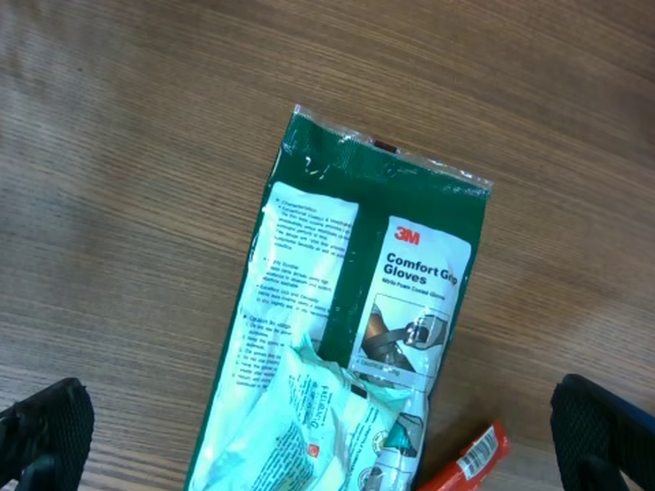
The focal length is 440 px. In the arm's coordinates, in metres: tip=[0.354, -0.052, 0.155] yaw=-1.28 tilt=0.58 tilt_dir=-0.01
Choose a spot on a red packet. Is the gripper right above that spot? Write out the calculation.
Red packet: at (483, 454)
Where the gripper would land: (269, 333)
Error right in the image ~ 0.126 m
Error up in the image ~ -0.073 m
Image right, in the arm's axes = (cos(yaw), sin(yaw)) = (cos(-1.28), sin(-1.28)) = (0.287, -0.958)
Image up, in the arm's axes = (-sin(yaw), cos(yaw)) = (0.958, 0.287)
Move = error right * image right + error up * image up = 0.126 * (0.287, -0.958) + (-0.073) * (0.958, 0.287) = (-0.034, -0.142) m
Target = tip + move = (0.354, -0.052) + (-0.034, -0.142) = (0.320, -0.194) m
Length of the move = sqrt((-0.034)**2 + (-0.142)**2) = 0.146 m
Lined up (within 0.02 m)? 0.146 >= 0.02, so no
